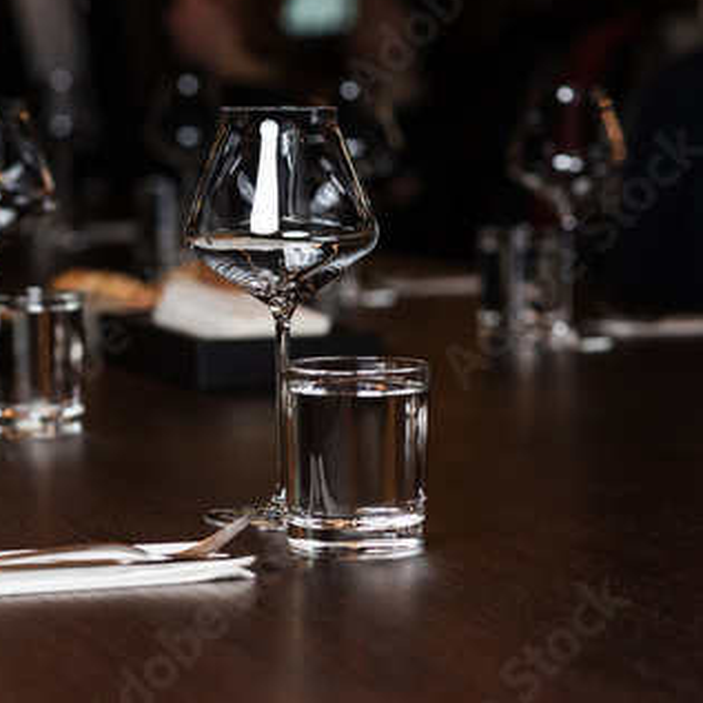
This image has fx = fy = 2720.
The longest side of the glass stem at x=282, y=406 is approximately 0.10m.
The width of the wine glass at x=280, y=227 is 0.09m.
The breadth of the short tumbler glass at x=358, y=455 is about 0.07m.
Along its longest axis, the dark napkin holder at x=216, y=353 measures 0.19m.
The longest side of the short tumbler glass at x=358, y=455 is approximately 0.10m.
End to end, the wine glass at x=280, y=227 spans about 0.21m.
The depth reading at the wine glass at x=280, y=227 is 1.34m.
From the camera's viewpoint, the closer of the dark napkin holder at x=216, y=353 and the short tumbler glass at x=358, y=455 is the short tumbler glass.
